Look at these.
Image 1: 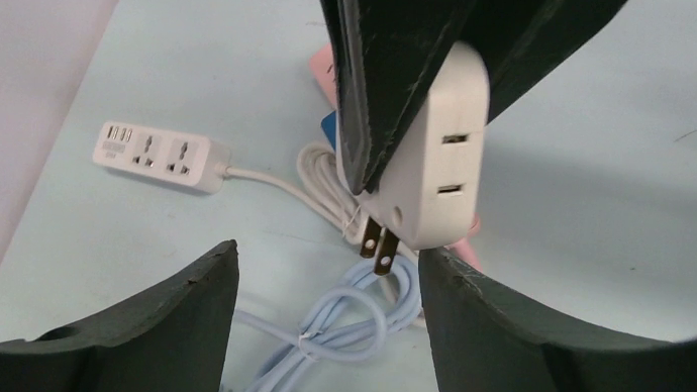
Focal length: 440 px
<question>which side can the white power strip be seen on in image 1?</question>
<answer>Left.</answer>
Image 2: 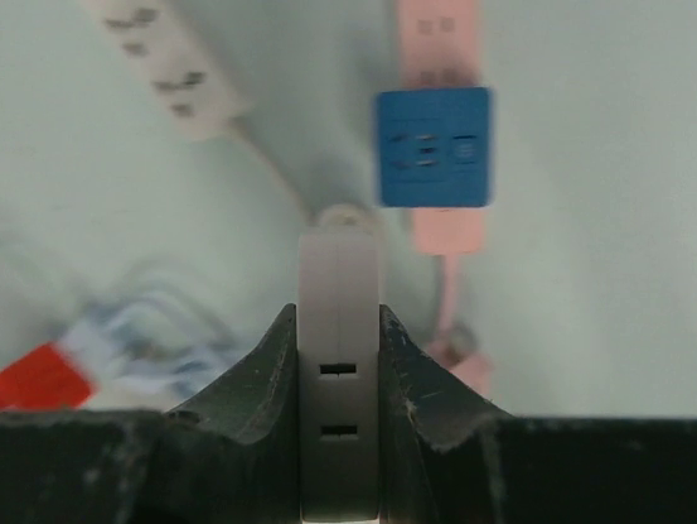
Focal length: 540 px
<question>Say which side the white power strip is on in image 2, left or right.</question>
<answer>Left.</answer>
